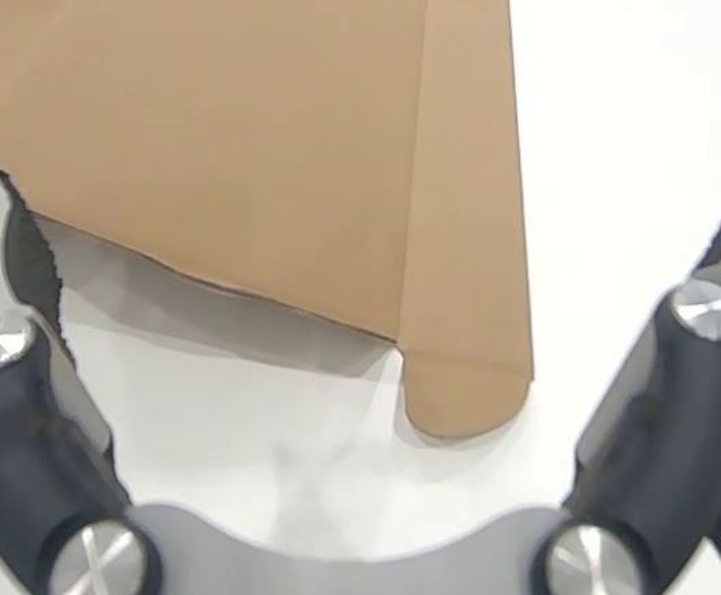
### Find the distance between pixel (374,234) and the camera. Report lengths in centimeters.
About 33.4 cm.

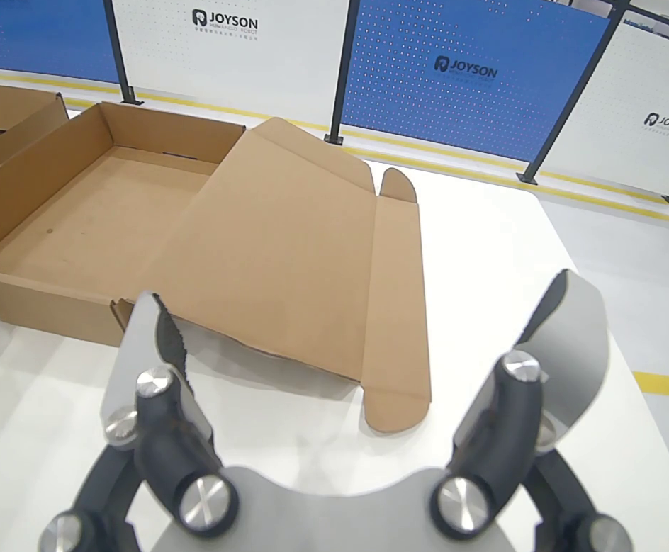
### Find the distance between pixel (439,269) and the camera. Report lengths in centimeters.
About 42.4 cm.

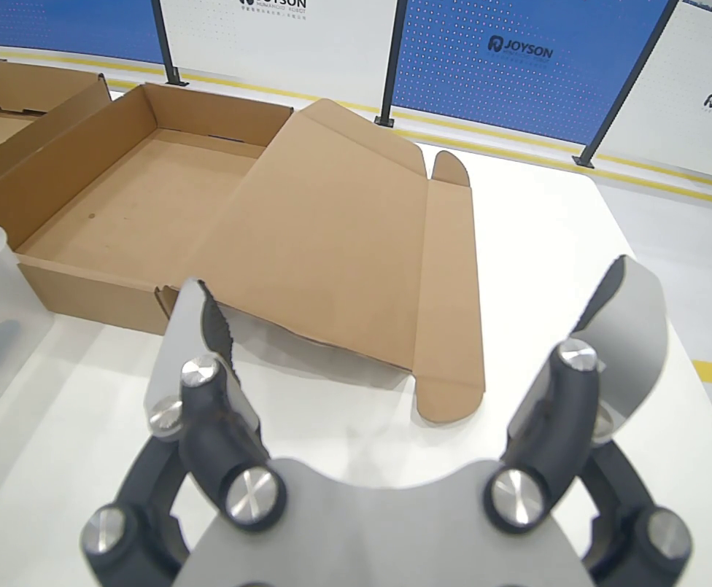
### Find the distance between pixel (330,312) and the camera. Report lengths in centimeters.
About 30.1 cm.

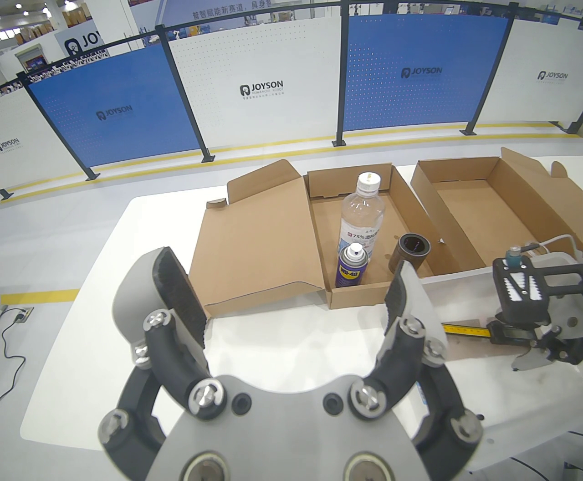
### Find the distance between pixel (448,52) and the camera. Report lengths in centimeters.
About 178.5 cm.

